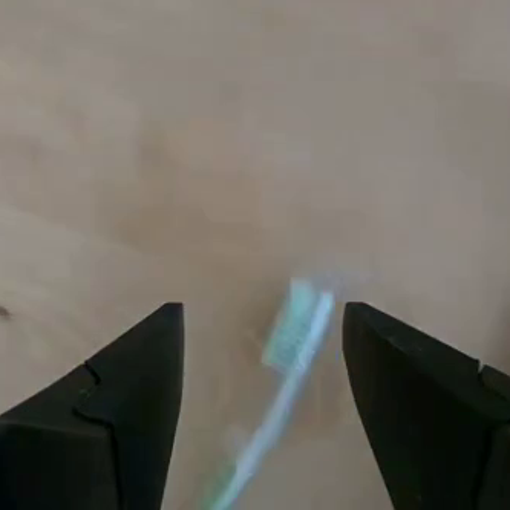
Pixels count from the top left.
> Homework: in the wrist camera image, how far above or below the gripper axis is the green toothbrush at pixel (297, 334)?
down 4.0 centimetres
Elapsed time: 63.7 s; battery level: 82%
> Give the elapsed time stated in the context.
63.7 s
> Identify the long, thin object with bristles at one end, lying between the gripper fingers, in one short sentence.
It is a toothbrush.
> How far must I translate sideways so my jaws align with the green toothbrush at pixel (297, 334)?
right 1.9 centimetres
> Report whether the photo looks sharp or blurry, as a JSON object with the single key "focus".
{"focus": "blurry"}
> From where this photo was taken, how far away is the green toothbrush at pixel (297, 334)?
17.8 centimetres
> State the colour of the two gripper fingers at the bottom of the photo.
Black
